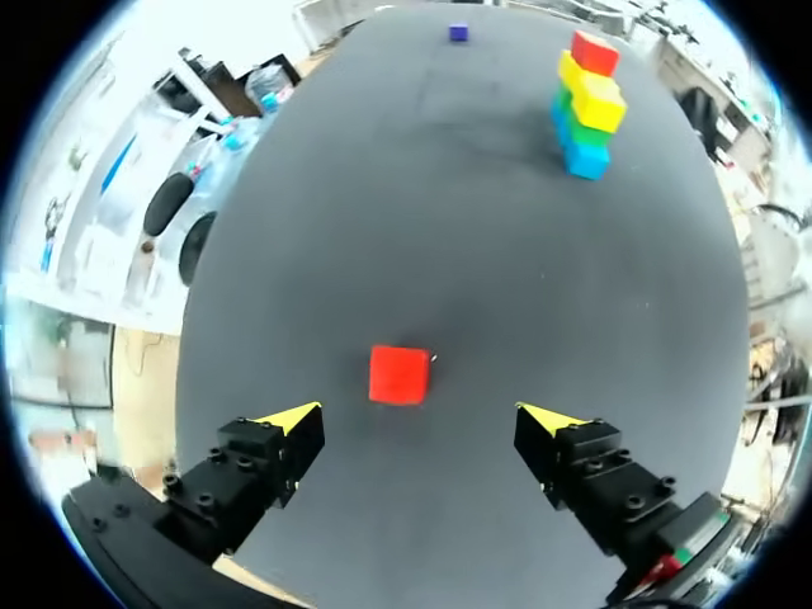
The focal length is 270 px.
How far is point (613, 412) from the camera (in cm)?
14.9
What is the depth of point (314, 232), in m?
0.209
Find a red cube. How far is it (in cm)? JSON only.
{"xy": [400, 373], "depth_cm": 14.8}
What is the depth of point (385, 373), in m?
0.149
